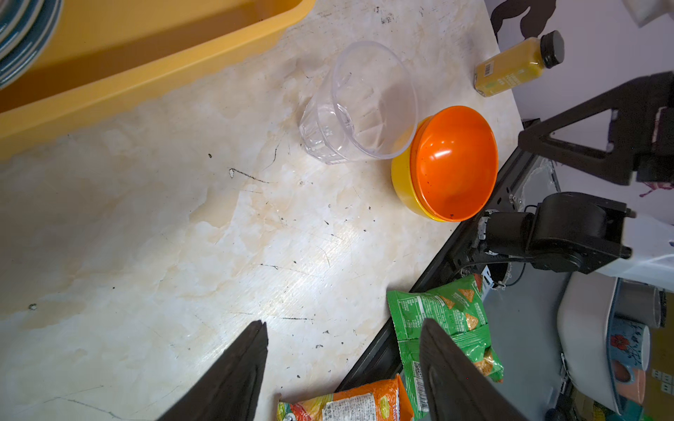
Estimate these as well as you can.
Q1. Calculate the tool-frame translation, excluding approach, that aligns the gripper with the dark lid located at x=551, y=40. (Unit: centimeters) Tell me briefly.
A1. Go 28.8 cm right and 12.6 cm up.

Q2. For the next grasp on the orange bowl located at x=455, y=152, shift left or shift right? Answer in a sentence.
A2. To center on the orange bowl located at x=455, y=152, the arm must translate right.

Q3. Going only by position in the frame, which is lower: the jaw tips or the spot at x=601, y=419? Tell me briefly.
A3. The spot at x=601, y=419 is lower in the frame.

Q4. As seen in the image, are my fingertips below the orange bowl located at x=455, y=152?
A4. Yes.

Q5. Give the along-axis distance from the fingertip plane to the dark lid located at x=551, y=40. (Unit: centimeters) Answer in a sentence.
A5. Counting only the direction the gripper points, the dark lid located at x=551, y=40 is ahead of the jaw tips by 30.5 cm.

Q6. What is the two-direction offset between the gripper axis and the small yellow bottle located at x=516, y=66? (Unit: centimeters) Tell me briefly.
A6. The gripper should go 26.6 cm right and 9.7 cm up.

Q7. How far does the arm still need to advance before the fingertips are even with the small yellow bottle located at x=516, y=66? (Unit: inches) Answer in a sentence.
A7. The fingertips would draw even with the small yellow bottle located at x=516, y=66 after a forward move of 12.9 in.

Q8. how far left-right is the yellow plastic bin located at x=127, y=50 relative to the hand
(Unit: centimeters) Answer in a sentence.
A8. Seen from the wrist camera, the yellow plastic bin located at x=127, y=50 is offset from the fingertips by 15.3 cm left.

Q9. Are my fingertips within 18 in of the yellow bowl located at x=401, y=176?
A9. Yes

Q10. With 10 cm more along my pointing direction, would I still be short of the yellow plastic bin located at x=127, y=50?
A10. Yes

